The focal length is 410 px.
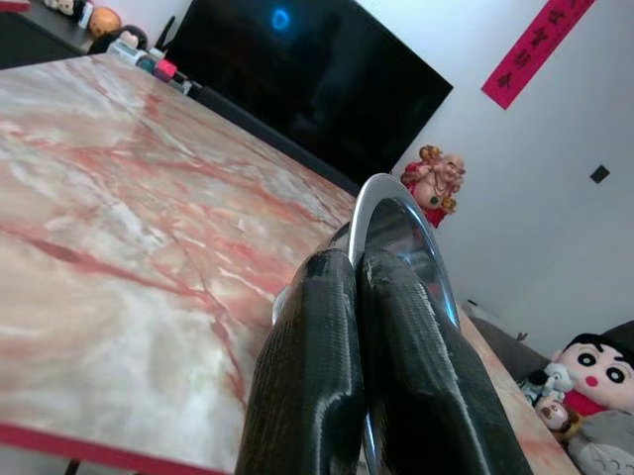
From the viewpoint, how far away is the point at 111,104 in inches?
24.90

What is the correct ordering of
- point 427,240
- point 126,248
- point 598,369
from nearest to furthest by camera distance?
point 427,240 < point 126,248 < point 598,369

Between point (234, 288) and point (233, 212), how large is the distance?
0.573 ft

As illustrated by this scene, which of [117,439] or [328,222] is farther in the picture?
[328,222]

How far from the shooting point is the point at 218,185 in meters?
0.608

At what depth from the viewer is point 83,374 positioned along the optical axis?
0.244 metres

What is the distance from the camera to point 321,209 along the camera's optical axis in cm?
82.9

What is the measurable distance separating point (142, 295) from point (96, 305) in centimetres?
3.9

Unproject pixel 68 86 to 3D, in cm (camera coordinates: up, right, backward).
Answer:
(22.6, -37.8, -59.4)

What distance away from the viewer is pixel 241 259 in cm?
46.5

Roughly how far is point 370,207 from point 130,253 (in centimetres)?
30.1

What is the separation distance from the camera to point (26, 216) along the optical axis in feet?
1.059

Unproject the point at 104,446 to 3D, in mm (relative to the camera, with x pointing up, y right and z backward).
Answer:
(-116, -120, -220)

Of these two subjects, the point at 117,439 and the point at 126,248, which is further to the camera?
the point at 126,248

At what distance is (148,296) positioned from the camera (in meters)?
0.328

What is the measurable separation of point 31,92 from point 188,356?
0.437m

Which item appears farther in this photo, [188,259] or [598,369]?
[598,369]

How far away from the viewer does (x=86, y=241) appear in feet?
1.109

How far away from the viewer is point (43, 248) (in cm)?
30.5

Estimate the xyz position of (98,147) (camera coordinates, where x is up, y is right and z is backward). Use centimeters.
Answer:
(10.9, -27.2, -48.6)

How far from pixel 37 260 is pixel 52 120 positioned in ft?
0.881

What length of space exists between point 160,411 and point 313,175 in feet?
2.708

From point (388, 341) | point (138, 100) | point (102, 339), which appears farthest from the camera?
point (138, 100)
